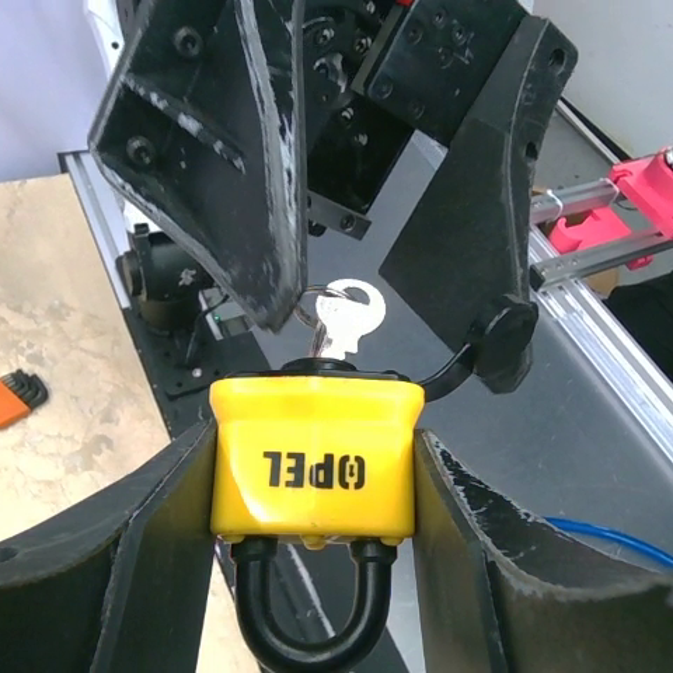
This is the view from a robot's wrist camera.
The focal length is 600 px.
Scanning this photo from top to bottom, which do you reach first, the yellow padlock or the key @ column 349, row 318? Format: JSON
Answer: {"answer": "the key"}
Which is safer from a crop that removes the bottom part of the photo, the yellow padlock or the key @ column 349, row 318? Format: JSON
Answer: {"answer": "the key"}
